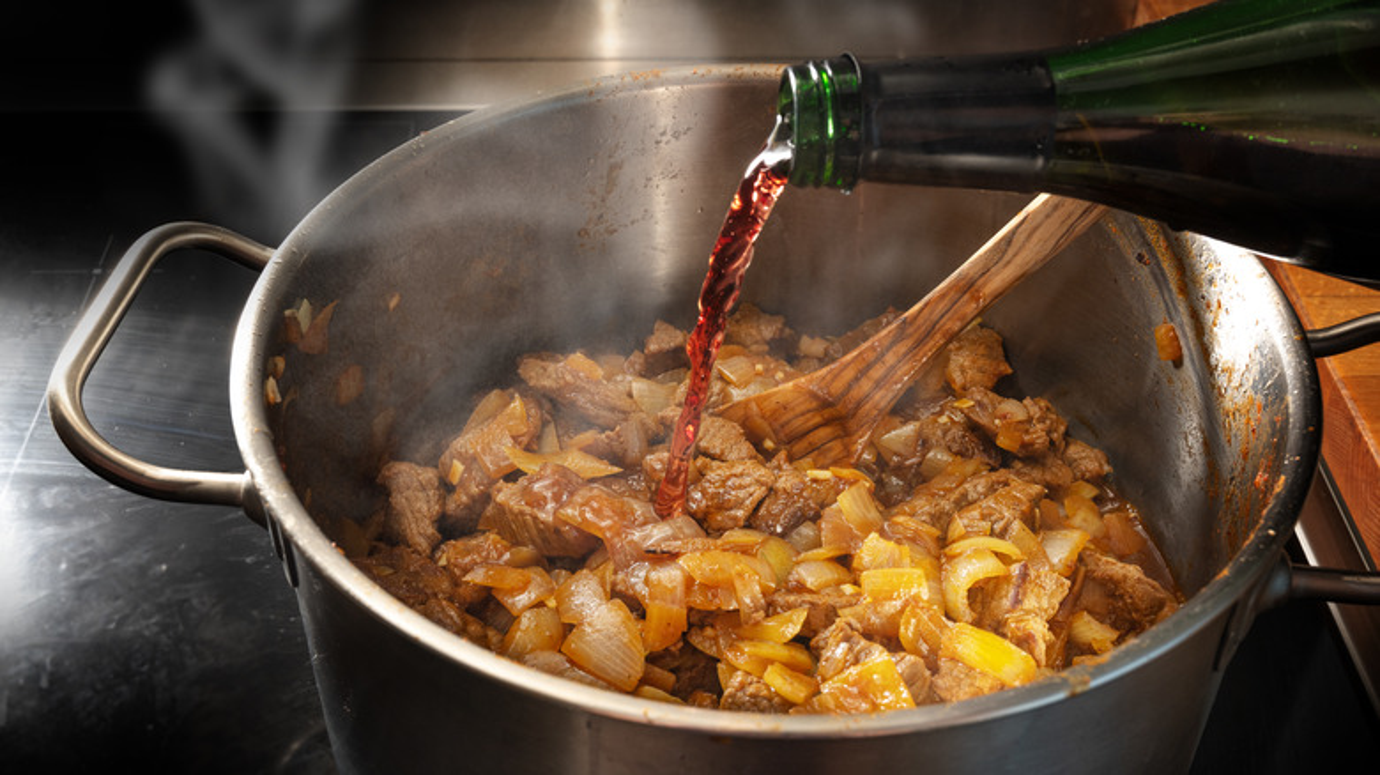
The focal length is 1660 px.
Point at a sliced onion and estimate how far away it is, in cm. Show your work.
Pixel: (607, 644)
Endpoints: (590, 614), (634, 687)
Size in the image = sqrt((634 - 590)^2 + (687 - 614)^2) = 85 px
Real size: about 2.0 cm
Depth = focal length * real size / size in the image = 1660 * 2.0 / 85 = 39.1 cm
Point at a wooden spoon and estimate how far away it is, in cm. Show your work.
Pixel: (906, 344)
Endpoints: (768, 446), (1087, 202)
Size in the image = sqrt((1087 - 768)^2 + (446 - 202)^2) = 402 px
Real size: about 10.9 cm
Depth = focal length * real size / size in the image = 1660 * 10.9 / 402 = 45.0 cm
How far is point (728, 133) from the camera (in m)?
0.472
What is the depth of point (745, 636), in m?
0.394
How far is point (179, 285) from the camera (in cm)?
54.0
